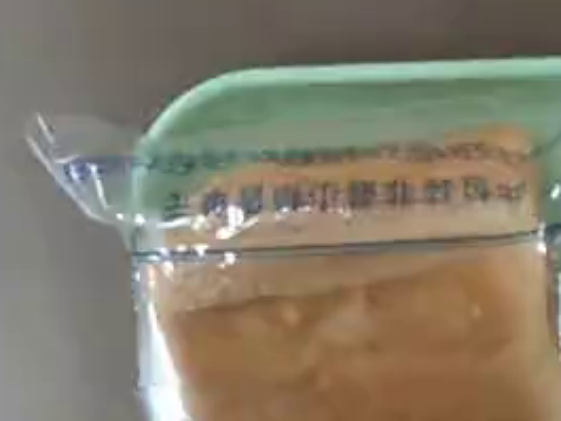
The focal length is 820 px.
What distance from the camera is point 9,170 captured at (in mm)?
212

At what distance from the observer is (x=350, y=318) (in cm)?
14.2

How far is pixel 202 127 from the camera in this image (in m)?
0.19

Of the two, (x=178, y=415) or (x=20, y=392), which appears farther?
(x=20, y=392)

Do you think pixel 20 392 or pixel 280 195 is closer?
pixel 280 195

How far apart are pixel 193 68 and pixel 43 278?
0.234 feet

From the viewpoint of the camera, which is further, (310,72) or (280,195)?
(310,72)

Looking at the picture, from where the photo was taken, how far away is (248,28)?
0.18m

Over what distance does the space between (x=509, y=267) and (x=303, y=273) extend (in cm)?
3.5

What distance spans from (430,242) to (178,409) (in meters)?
0.06

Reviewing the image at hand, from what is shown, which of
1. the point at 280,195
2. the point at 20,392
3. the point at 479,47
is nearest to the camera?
the point at 280,195

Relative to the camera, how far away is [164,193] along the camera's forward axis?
0.15m

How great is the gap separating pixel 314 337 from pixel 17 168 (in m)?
0.10

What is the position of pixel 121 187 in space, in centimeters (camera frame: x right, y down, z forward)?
(-3.2, -0.5, 18.0)

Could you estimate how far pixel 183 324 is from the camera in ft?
0.49

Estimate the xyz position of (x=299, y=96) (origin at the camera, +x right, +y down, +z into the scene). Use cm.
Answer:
(0.5, -2.4, 17.5)

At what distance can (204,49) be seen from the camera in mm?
184

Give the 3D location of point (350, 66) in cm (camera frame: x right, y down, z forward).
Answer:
(1.5, -2.9, 16.7)

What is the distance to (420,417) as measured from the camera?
0.14 metres

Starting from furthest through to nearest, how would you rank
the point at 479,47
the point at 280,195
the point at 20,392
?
1. the point at 20,392
2. the point at 479,47
3. the point at 280,195

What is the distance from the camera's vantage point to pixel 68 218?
21.1 cm

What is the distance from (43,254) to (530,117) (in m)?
0.13
